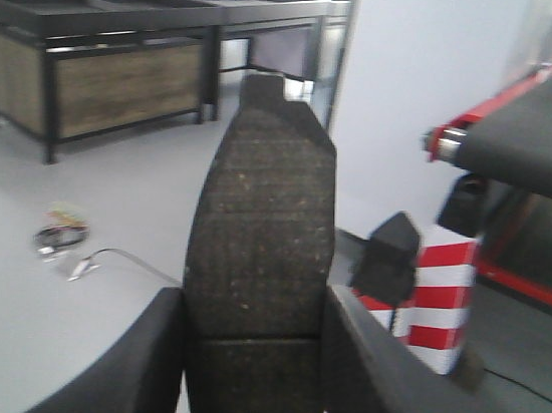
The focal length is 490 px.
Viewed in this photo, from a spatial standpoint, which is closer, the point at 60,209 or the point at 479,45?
the point at 479,45

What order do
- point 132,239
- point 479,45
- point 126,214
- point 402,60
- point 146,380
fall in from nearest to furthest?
point 146,380, point 479,45, point 402,60, point 132,239, point 126,214

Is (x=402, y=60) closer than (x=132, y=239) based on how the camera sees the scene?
Yes

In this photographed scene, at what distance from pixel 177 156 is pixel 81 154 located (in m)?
0.509

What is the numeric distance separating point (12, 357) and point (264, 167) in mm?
1530

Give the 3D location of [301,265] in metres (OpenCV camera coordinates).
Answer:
(0.006, 0.014, 0.115)

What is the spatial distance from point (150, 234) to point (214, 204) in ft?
6.528

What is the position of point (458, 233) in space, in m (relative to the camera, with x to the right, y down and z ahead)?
(0.464, 0.068, 1.291)

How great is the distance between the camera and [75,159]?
258.3 centimetres

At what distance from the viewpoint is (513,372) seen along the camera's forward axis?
1611 millimetres

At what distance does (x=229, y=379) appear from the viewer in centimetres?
11.2

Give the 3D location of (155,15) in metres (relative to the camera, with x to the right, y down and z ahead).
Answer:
(-0.639, -1.011, 2.579)

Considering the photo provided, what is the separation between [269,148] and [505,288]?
6.944 feet

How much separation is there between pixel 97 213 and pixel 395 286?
1.522 meters

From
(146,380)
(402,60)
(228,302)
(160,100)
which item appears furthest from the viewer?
(160,100)

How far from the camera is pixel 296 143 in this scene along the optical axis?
0.132m

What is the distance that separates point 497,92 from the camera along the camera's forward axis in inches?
61.95

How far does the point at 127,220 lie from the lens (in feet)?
6.932

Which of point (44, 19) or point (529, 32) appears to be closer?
point (529, 32)

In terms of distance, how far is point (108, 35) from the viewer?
8.253 feet

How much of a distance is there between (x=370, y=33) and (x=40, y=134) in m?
1.719

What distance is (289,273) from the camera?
0.376 feet

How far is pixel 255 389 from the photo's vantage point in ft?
0.369
